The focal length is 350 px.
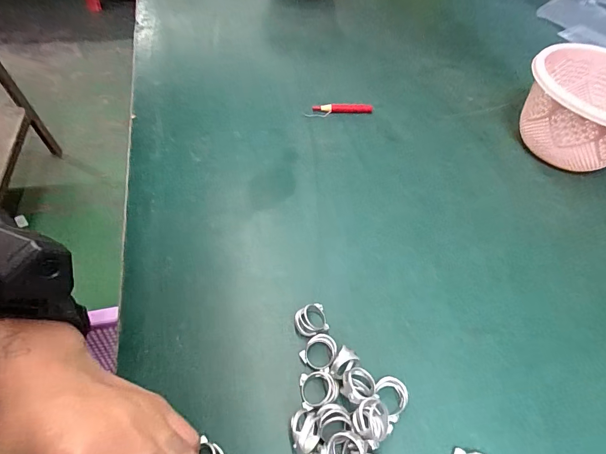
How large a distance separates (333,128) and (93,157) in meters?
1.112

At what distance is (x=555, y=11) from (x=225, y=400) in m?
0.823

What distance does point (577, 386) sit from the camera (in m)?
0.258

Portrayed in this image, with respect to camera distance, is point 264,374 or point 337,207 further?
point 337,207

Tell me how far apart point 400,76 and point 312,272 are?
13.26 inches

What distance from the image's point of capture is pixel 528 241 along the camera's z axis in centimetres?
33.4

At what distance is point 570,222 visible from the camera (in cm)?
35.3

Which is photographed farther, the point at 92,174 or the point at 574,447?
the point at 92,174

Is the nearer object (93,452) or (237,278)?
(93,452)

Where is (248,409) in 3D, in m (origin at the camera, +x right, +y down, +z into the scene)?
(-0.036, 0.122, 0.238)

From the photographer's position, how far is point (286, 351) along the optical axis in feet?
0.854

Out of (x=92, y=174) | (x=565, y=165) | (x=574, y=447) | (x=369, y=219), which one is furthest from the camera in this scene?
(x=92, y=174)

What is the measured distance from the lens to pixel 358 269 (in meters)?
0.307

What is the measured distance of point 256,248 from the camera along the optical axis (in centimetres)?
31.3

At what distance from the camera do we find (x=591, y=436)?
0.783ft

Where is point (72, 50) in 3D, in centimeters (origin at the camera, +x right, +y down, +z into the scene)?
(-91.4, -70.2, 145.4)

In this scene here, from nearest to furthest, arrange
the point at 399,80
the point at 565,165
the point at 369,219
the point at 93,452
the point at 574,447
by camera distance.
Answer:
the point at 93,452 → the point at 574,447 → the point at 369,219 → the point at 565,165 → the point at 399,80

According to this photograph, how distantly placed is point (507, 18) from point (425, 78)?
0.978 ft

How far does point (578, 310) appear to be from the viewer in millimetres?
293

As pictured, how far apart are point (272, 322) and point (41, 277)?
0.479 ft

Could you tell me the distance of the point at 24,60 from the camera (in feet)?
4.915

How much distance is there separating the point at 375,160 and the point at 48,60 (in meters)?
1.649

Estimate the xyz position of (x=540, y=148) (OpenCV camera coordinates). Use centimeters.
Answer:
(27.2, -9.1, 39.3)
